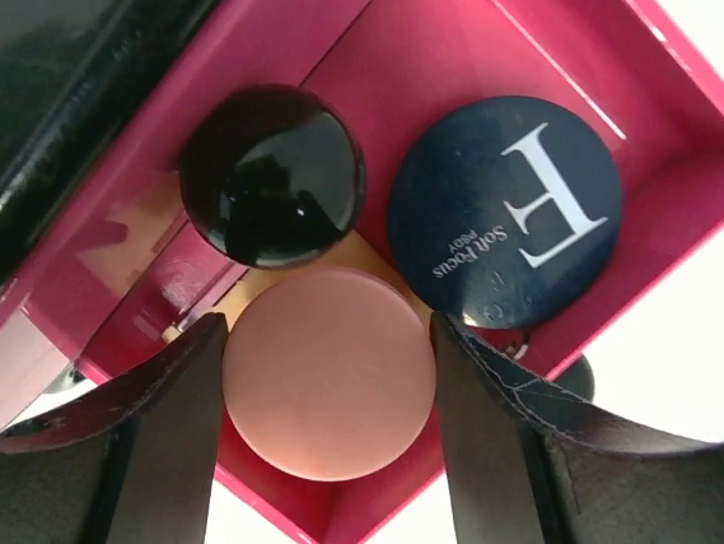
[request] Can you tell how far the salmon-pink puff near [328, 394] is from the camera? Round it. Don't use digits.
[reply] thirteen centimetres
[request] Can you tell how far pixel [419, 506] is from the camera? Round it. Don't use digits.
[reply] twenty-seven centimetres
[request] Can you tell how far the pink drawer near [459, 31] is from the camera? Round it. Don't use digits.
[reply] sixteen centimetres
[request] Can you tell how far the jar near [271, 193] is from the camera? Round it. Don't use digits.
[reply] eight centimetres
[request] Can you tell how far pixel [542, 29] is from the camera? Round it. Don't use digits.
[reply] sixteen centimetres
